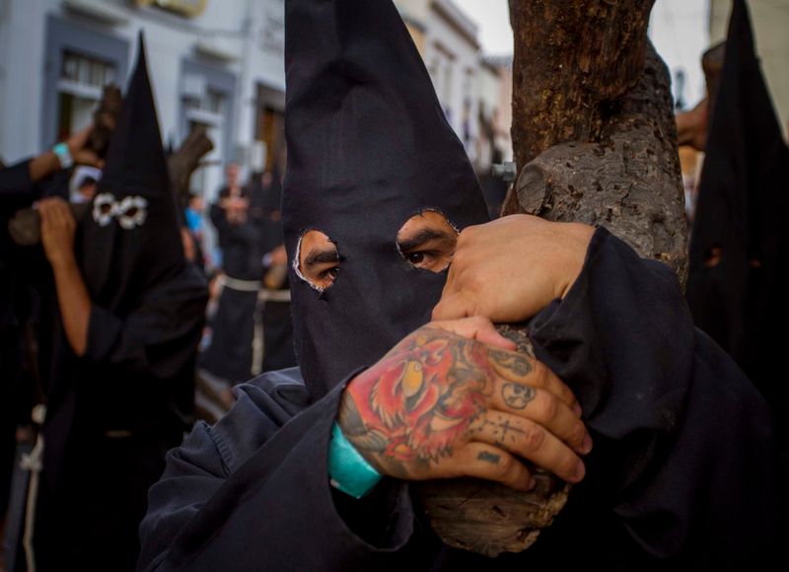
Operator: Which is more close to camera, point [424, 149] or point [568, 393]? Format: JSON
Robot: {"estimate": "point [568, 393]"}
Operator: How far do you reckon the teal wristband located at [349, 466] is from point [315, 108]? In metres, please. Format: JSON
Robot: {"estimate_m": 0.440}
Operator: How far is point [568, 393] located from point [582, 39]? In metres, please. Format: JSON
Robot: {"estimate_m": 0.329}
